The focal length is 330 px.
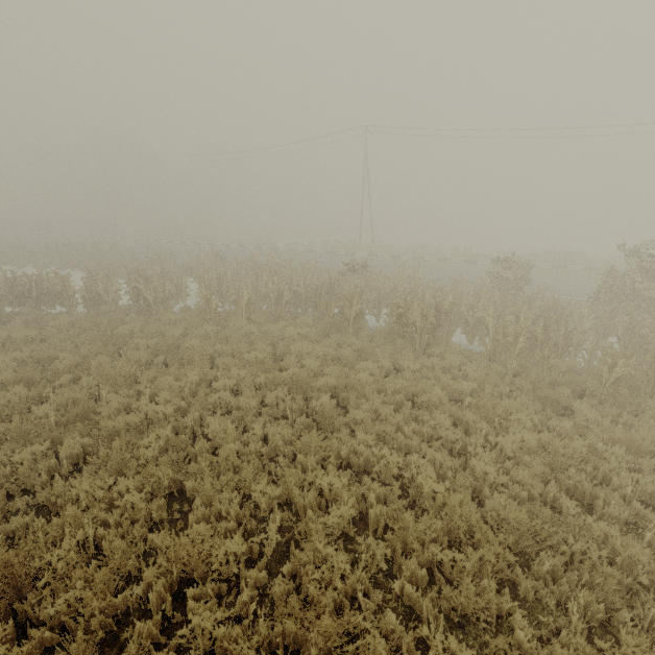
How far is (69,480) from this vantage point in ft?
17.8

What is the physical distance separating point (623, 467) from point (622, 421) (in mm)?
2021

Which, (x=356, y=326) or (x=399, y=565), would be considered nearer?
(x=399, y=565)

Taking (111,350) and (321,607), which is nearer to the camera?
(321,607)

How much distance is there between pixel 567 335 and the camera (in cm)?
995

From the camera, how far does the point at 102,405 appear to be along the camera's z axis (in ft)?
25.3

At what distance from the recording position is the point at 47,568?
13.5 ft

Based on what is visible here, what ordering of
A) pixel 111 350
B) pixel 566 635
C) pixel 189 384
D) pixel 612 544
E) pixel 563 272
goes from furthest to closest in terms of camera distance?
pixel 563 272
pixel 111 350
pixel 189 384
pixel 612 544
pixel 566 635

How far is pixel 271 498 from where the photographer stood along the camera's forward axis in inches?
208

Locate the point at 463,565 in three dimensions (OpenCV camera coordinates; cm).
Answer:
(186, 327, 459)

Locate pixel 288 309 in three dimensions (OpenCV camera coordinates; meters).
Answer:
(-1.67, -0.77, 14.14)

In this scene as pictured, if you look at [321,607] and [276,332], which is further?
[276,332]

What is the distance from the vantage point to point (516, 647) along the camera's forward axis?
3.69 m

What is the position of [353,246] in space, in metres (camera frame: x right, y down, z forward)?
(2.43, -7.74, 31.96)

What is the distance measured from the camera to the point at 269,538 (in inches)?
177

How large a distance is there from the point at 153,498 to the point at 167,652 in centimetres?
239

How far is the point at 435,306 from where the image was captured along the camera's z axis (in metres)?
11.5

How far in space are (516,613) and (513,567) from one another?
0.71 metres

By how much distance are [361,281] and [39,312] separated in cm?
1374

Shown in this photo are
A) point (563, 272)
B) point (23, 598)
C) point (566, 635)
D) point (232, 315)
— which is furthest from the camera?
point (563, 272)
